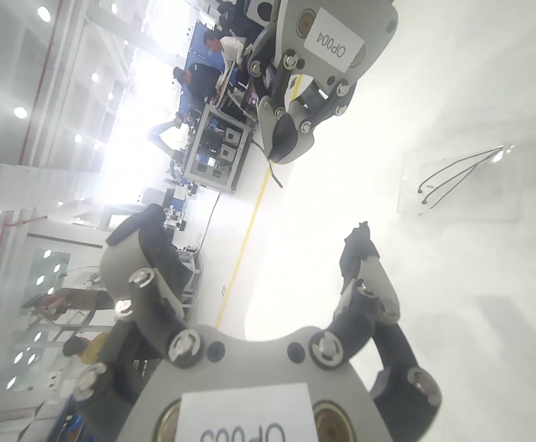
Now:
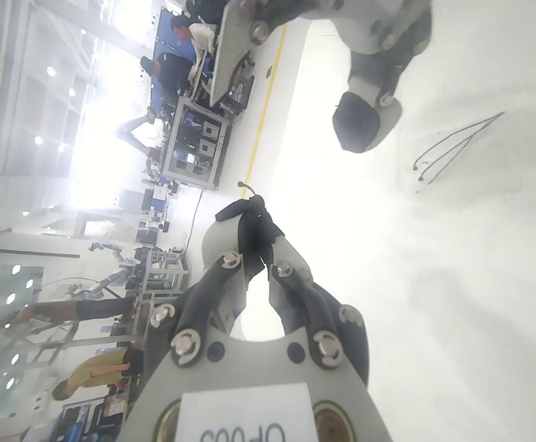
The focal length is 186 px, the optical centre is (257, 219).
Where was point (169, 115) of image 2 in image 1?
[195, 120]
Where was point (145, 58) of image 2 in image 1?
[177, 68]
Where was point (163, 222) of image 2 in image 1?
[180, 221]
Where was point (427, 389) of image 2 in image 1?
hidden
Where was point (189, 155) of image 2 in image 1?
[210, 159]
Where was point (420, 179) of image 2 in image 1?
[424, 202]
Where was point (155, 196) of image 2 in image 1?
[175, 195]
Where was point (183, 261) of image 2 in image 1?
[196, 260]
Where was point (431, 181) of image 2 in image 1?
[433, 205]
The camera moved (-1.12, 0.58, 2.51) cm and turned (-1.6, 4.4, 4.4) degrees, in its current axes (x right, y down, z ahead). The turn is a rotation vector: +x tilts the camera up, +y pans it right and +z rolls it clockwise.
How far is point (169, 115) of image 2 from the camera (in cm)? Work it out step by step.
In image 1: (195, 120)
Lens distortion: small
With the camera's turn undone = (195, 120) rotated by (1.6, -4.4, -4.4) degrees = (170, 116)
Disparity in x = 170 − 169 = 1 px, too small to triangulate
Depth ≈ 326.9 cm
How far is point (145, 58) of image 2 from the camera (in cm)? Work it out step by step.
In image 1: (177, 68)
Lens distortion: small
With the camera's turn undone = (177, 68) rotated by (1.6, -4.4, -4.4) degrees = (145, 60)
Disparity in y = 60 − 58 = 2 px, too small to triangulate
Depth ≈ 283.6 cm
